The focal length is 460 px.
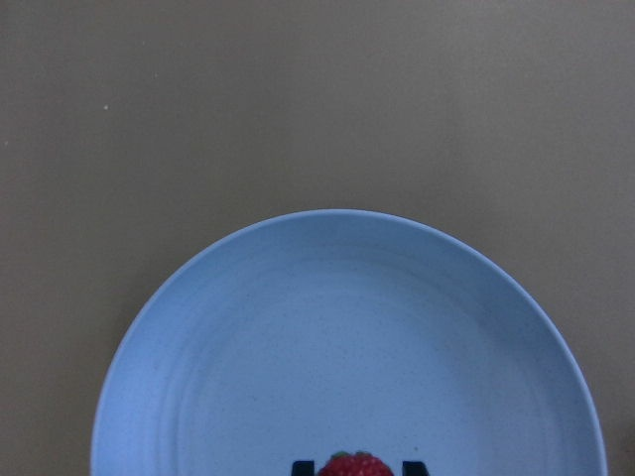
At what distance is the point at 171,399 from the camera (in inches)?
8.87

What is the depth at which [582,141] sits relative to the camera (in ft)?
0.768

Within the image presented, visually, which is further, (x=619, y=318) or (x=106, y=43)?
(x=106, y=43)

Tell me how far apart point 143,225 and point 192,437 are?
0.379 feet

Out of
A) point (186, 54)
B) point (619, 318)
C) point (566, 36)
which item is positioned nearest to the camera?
point (619, 318)

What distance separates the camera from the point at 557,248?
0.747 feet

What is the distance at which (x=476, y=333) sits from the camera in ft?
0.721

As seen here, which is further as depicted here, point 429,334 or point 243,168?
point 243,168

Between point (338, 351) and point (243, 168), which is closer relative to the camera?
point (338, 351)

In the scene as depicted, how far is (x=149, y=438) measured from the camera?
0.220 metres

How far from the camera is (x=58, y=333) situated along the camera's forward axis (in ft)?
0.830

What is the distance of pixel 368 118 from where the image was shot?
25.0cm

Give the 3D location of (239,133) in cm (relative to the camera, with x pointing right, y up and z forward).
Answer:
(-4.4, 5.8, 25.7)

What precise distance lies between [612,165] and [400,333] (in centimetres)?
13.7

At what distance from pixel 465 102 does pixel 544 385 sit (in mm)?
146

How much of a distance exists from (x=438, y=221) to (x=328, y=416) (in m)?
0.112

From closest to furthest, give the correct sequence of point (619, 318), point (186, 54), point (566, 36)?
point (619, 318) < point (566, 36) < point (186, 54)

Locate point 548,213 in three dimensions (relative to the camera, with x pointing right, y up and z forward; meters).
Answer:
(0.115, 0.011, 0.231)

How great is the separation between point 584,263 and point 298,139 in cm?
15.9

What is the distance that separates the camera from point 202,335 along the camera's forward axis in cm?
22.9

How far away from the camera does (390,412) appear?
221 millimetres

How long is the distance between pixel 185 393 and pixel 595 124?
24.9 cm

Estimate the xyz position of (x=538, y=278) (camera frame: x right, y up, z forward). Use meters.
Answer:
(0.108, -0.021, 0.227)
